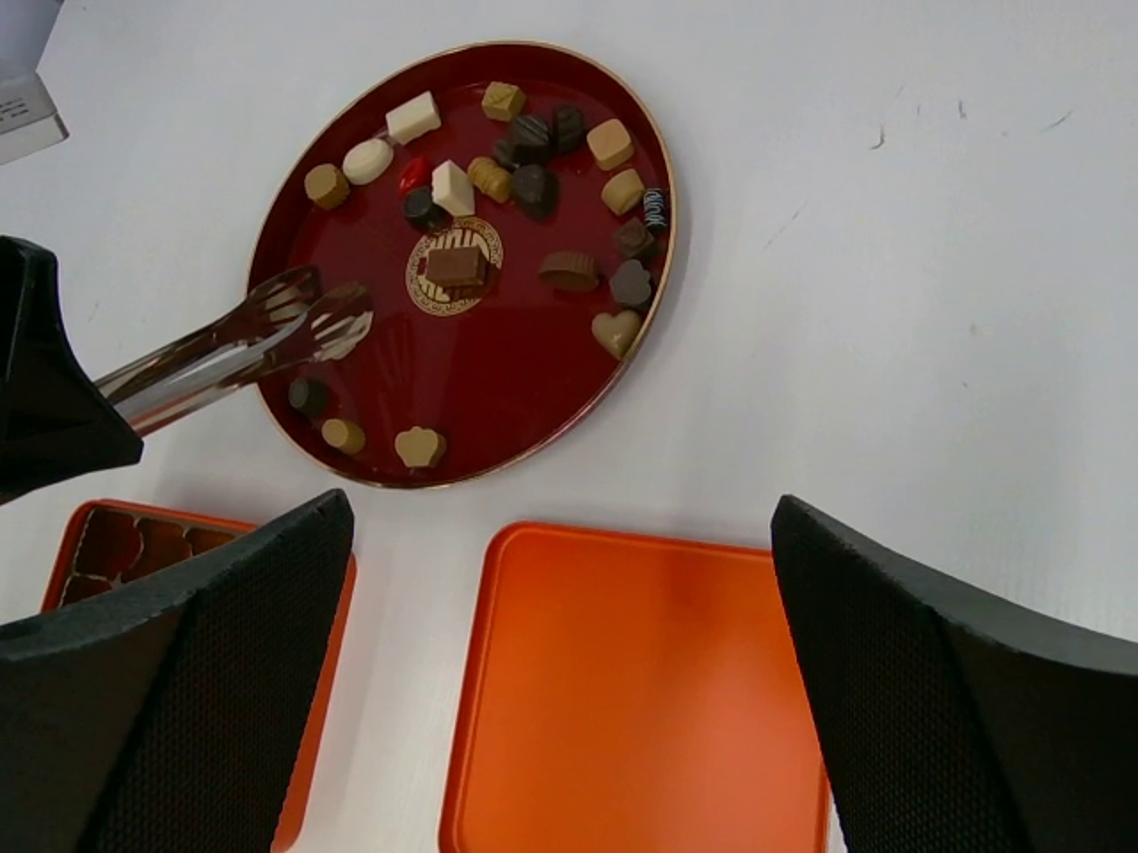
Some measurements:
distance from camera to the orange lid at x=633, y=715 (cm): 34.5
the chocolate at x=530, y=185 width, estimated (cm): 2.7
